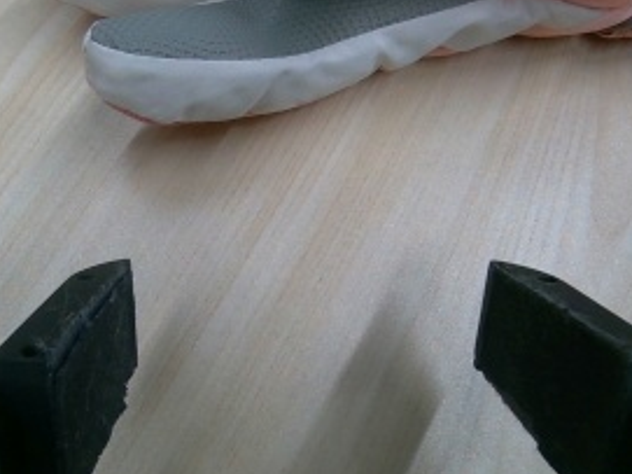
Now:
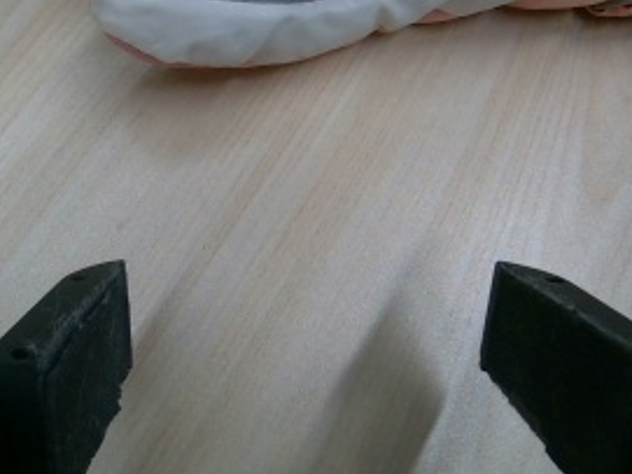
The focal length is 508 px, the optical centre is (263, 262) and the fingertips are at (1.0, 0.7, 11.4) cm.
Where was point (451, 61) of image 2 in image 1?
[453, 94]
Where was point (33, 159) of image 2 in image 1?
[36, 215]
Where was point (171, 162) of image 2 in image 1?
[172, 212]
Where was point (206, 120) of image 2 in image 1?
[206, 167]
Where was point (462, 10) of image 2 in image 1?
[463, 46]
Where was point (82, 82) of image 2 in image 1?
[82, 135]
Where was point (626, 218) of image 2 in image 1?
out of view
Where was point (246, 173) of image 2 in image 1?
[247, 221]
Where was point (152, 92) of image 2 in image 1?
[152, 141]
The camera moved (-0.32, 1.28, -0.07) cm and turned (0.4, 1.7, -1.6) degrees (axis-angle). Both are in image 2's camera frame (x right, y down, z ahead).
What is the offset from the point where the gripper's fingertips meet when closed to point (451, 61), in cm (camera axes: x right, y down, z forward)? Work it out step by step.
Match in image 1: (453, 94)
Lens distortion: small
Corrected for the turn = (453, 94) rotated by (-0.4, -1.7, 1.6) degrees = (440, 105)
Shift in y = 105 - 61 = 44 px
Pixels from centre = 105 - 262 = -157 px
Depth = (focal length × move down - pixels from centre × move ahead) / shift = (508 × 1.28 - (-157) × (-0.07)) / 44 = (650.24 - 10.99) / 44 = 639.25 / 44 = 14.5 cm
Right of the camera = (x - centre x) × depth / focal length = (451 - 263) × 14.5 / 508 = 5.4 cm
Down from the camera = (y - centre y) × depth / focal length = (61 - 262) × 14.5 / 508 = -5.7 cm
Offset = (right, down, depth) - fingertips = (5.4, -5.7, 14.5) - (1.0, 0.7, 11.4) = (4.4, -6.4, 3.1) cm
Between the fingers? no
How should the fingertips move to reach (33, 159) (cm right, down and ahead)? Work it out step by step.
Match in image 1: (36, 215)
Lens distortion: small
Corrected for the turn = (36, 215) rotated by (-0.4, -1.7, 1.6) degrees = (19, 211)
Shift in y = 211 - 159 = 52 px
Pixels from centre = 211 - 262 = -51 px
Depth = (focal length × move down - pixels from centre × move ahead) / shift = (508 × 1.28 - (-51) × (-0.07)) / 52 = (650.24 - 3.57) / 52 = 646.67 / 52 = 12.4 cm
Right of the camera = (x - centre x) × depth / focal length = (33 - 263) × 12.4 / 508 = -5.6 cm
Down from the camera = (y - centre y) × depth / focal length = (159 - 262) × 12.4 / 508 = -2.5 cm
Offset = (right, down, depth) - fingertips = (-5.6, -2.5, 12.4) - (1.0, 0.7, 11.4) = (-6.6, -3.2, 1.0) cm
Between the fingers? no
